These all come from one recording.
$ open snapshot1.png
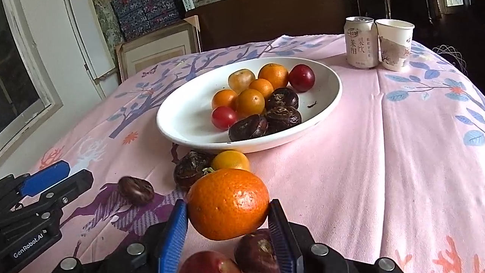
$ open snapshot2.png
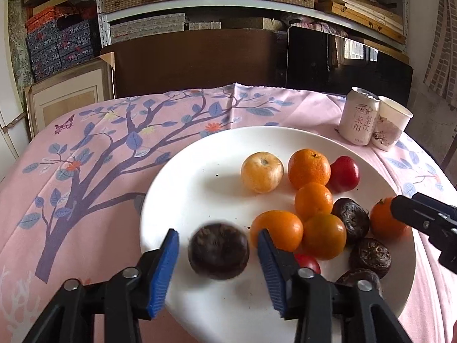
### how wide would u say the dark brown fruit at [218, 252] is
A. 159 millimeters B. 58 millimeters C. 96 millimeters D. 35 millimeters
D.

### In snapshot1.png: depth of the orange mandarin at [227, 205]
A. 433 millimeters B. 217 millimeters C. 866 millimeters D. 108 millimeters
D.

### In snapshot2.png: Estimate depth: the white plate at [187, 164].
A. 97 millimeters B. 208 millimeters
B.

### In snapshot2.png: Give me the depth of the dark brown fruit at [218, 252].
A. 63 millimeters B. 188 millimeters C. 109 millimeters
C.

